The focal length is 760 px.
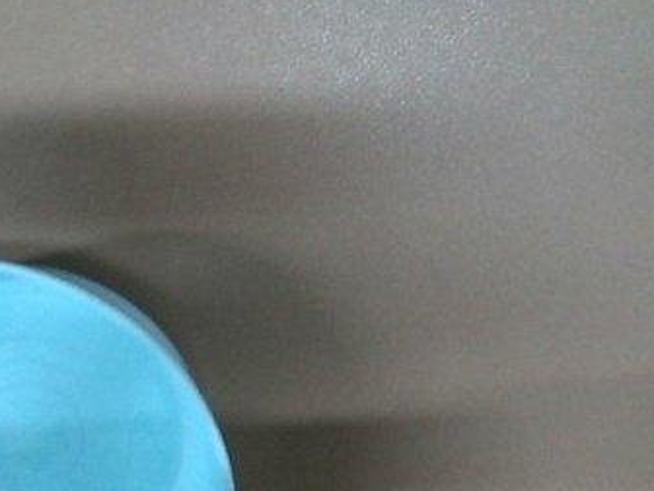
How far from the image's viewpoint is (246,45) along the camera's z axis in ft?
0.63

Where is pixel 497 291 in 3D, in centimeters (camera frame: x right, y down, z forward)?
(4.6, 1.3, 20.8)

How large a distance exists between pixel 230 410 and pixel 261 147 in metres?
0.07

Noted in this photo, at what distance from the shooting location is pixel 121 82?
191 mm

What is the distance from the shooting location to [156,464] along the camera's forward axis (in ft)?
0.68

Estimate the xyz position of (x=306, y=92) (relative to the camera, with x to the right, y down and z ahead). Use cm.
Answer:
(-0.6, -3.9, 19.5)

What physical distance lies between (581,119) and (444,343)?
0.07 m

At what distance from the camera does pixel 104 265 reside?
20.0 cm

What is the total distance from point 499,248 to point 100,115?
11.1cm

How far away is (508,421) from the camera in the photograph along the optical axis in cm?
21.4

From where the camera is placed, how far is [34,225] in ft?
0.65

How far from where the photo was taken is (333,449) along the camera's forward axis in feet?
0.70

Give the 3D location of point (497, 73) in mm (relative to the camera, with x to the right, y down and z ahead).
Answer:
(43, -44, 198)

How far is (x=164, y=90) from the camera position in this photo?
192mm

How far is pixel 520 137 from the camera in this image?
0.20 meters

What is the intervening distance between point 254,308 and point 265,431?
36 mm

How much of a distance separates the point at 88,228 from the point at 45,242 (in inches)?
0.48

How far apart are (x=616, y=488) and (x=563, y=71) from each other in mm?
119
